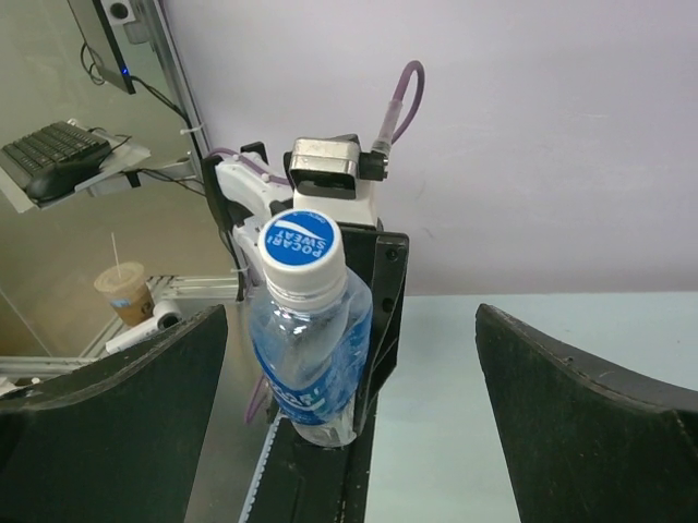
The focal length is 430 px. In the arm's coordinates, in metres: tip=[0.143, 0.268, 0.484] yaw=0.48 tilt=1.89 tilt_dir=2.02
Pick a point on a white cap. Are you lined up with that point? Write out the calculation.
White cap: pixel (301, 250)
Spot straight below the gripper: below the picture
Error right in the picture ≈ -0.016 m
Error up in the picture ≈ 0.014 m
Picture right, in the arm's axes = (cos(yaw), sin(yaw)) = (cos(0.48), sin(0.48)) = (0.887, 0.462)
Picture up, in the arm's axes = (-sin(yaw), cos(yaw)) = (-0.462, 0.887)
Move = error right × picture right + error up × picture up = -0.016 × (0.887, 0.462) + 0.014 × (-0.462, 0.887) = (-0.021, 0.005) m
Target = tip + move = (0.143, 0.268) + (-0.021, 0.005) = (0.122, 0.273) m
Distance to move = √((-0.021)² + 0.005²) = 0.022 m
Lined up (within 0.02 m)? 0.022 ≥ 0.02, so no
